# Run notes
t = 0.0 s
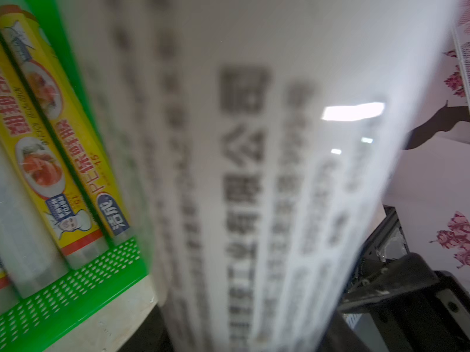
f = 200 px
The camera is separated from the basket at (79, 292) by 20.3cm.
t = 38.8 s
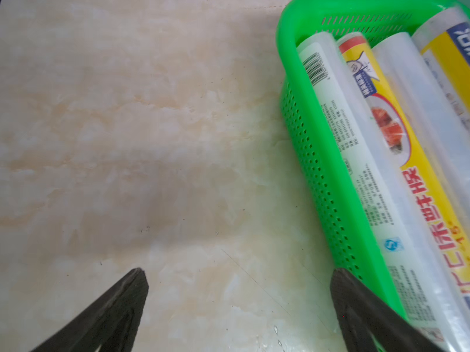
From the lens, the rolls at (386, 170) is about 14.9cm away.
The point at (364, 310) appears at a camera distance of 7.3cm.
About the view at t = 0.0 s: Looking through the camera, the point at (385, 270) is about 15.3cm away.
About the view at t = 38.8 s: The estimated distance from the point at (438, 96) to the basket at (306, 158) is 12.5cm.
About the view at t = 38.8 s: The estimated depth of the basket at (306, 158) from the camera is 19.8cm.
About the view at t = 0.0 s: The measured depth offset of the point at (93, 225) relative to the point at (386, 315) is 7.7cm.
